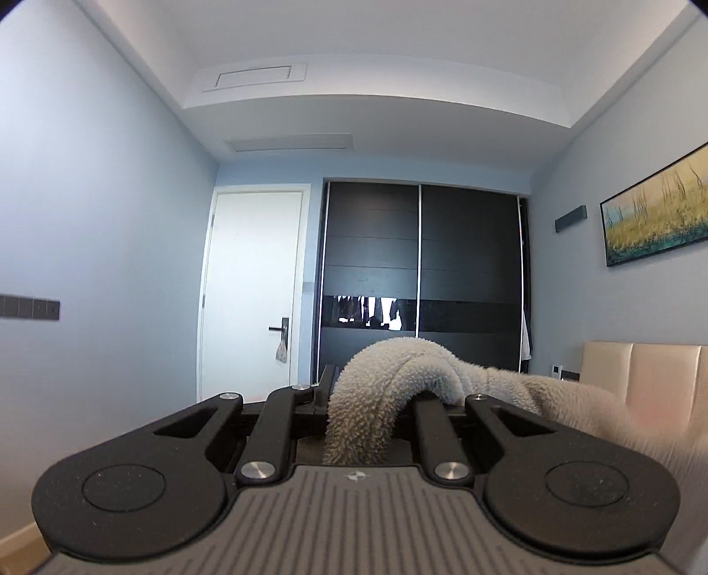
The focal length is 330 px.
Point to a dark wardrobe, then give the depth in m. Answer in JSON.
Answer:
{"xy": [420, 274], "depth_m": 2.585}

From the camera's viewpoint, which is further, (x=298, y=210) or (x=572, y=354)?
(x=298, y=210)

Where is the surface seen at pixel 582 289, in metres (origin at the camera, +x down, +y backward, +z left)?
(-0.029, -1.819, -1.510)

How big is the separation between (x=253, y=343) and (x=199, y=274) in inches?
28.41

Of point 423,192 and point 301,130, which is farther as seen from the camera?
point 423,192

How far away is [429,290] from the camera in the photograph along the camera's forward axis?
257.4 cm

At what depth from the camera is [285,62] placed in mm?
1743

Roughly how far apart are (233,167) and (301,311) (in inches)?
55.57

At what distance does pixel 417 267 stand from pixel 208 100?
1998 millimetres

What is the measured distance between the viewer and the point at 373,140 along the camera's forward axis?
2309 millimetres

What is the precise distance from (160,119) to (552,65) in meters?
2.628

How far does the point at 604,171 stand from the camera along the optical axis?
1.515 meters

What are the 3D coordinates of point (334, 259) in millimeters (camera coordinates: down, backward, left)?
(-269, -2608, 163)

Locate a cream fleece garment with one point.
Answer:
[384, 376]

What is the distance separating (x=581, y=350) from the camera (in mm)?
1782

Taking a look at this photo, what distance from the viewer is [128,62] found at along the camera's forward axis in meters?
1.153

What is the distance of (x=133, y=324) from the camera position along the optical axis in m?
1.671

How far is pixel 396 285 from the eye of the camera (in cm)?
258.3

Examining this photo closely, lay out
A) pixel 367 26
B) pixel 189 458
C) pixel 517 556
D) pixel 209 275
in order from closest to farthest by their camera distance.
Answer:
pixel 517 556 → pixel 189 458 → pixel 367 26 → pixel 209 275
